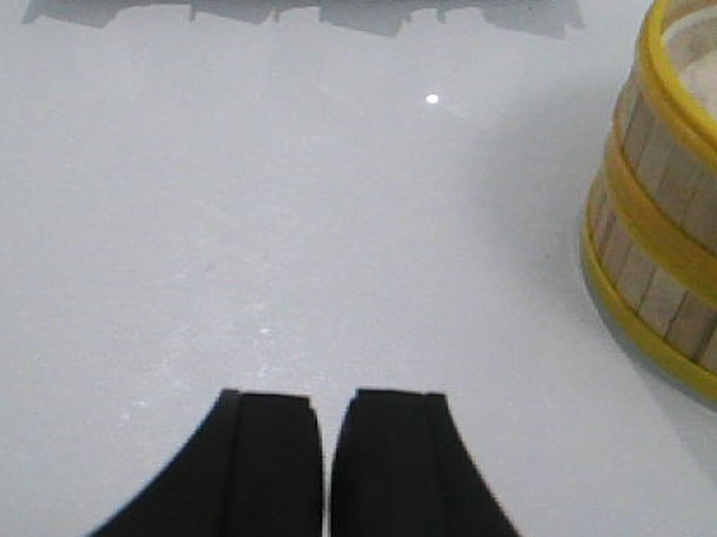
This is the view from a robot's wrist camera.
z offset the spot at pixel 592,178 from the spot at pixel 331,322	0.080 metres
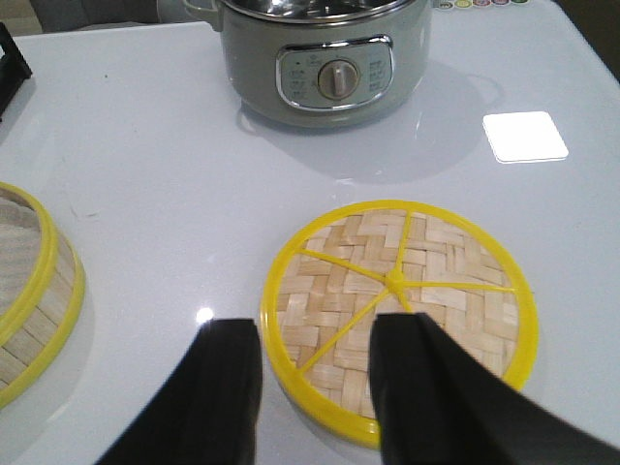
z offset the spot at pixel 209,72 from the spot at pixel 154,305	0.237 metres
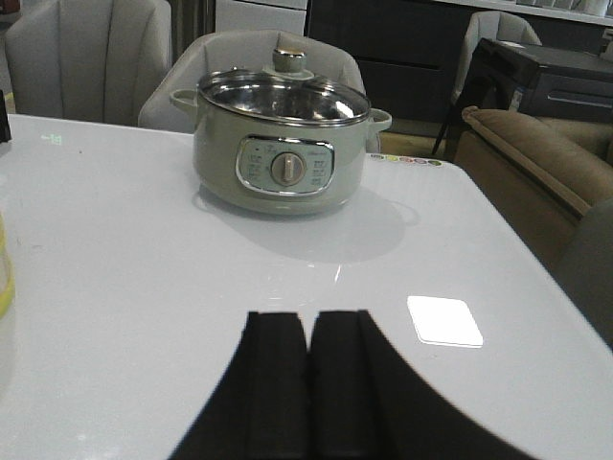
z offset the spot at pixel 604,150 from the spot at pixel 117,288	1.146 metres
